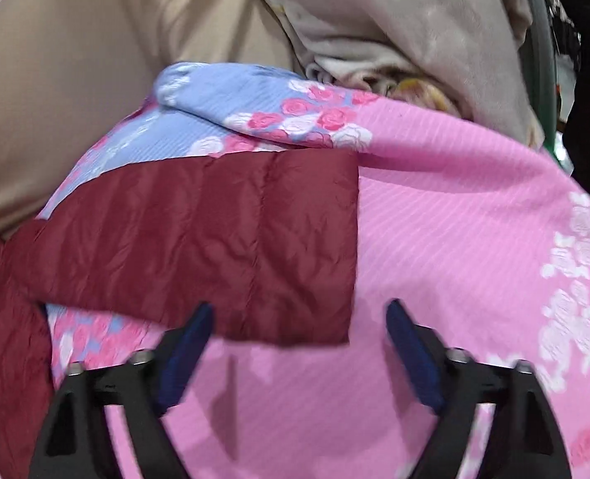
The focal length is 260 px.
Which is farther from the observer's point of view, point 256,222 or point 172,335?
point 256,222

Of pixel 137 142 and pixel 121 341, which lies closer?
pixel 121 341

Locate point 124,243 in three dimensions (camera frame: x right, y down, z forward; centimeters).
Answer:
(-15.4, 0.4, 19.6)

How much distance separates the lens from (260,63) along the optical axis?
12.60 inches

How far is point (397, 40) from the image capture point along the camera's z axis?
0.555 ft

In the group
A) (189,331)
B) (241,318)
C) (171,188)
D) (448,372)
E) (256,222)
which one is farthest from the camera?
(171,188)

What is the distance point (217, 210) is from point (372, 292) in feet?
0.405

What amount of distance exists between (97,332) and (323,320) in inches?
7.63

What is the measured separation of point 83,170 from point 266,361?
1.239ft

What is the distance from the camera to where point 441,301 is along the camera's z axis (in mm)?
124

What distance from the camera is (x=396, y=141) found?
0.171 m

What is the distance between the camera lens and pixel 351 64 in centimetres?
23.0

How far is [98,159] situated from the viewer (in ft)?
0.903

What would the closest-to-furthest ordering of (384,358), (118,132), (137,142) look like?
(384,358)
(137,142)
(118,132)

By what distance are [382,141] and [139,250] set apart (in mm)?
213

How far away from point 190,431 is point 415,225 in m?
0.190

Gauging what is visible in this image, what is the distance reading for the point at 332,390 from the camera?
0.113 m

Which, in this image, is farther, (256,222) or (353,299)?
(256,222)

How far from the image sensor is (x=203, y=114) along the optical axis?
0.238 metres

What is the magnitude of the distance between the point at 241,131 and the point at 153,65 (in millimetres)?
213

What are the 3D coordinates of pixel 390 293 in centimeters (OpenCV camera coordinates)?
(5.3, 3.1, 13.5)

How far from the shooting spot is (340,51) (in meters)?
0.235

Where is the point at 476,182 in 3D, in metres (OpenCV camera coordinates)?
(0.135, -0.043, 0.154)
